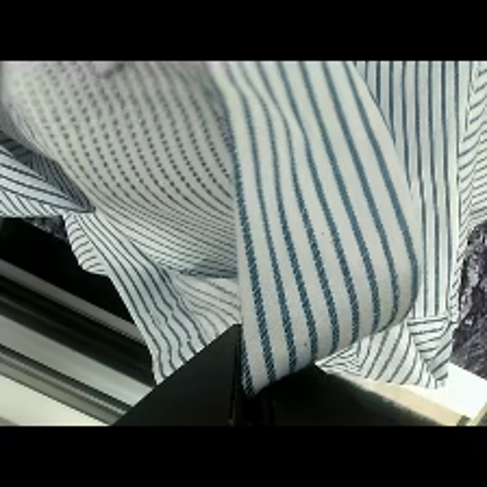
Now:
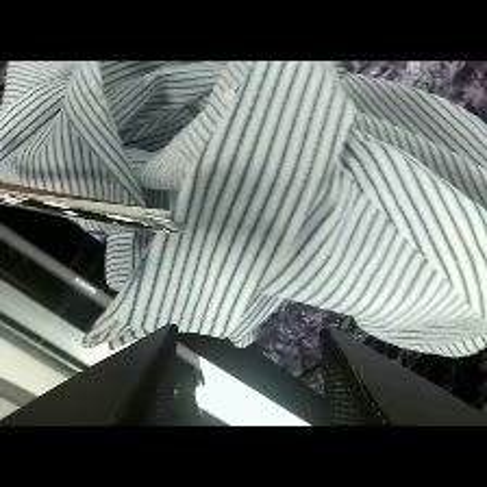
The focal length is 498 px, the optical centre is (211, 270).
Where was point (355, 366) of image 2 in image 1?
on the gripper
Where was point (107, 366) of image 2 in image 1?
on the gripper
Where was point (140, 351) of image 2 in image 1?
on the gripper
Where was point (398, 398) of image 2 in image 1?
on the gripper
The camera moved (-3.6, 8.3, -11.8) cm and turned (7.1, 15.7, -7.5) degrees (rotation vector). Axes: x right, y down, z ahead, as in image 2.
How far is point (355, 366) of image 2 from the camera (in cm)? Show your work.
Same point in image 1: it moves with the camera, so can't triangulate
Depth ≈ 14.4 cm
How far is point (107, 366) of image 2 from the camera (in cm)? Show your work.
Same point in image 1: it moves with the camera, so can't triangulate
Depth ≈ 13.6 cm
